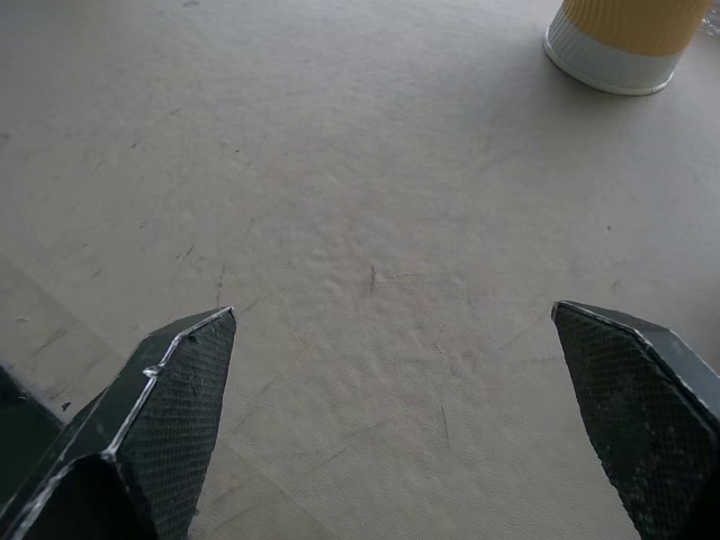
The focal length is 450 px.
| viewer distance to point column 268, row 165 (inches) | 7 |
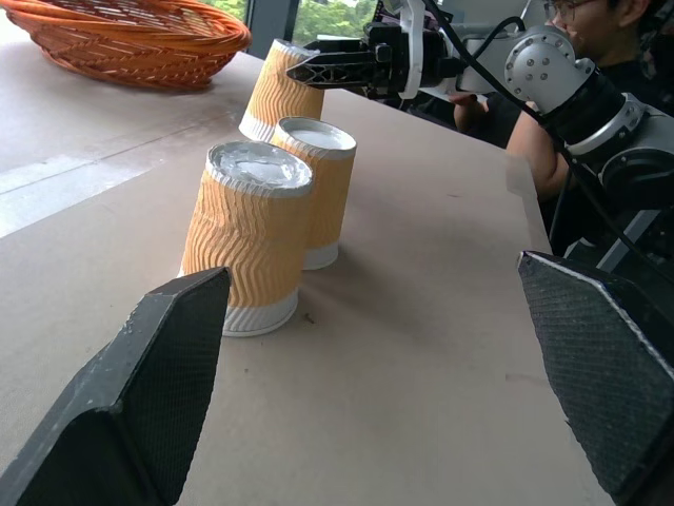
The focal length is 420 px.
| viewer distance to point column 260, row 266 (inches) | 8 |
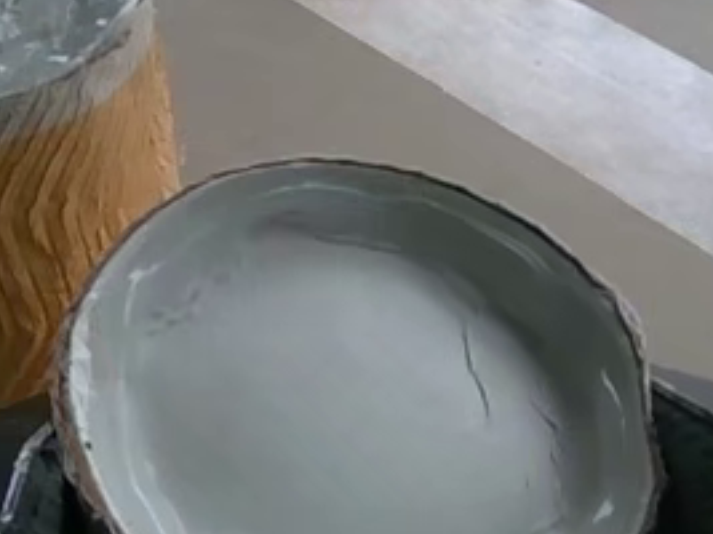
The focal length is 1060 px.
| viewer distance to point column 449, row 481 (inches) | 3 |
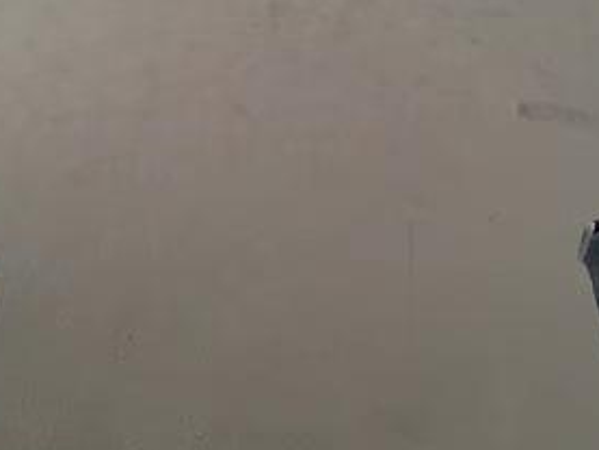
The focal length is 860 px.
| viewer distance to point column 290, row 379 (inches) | 5 |
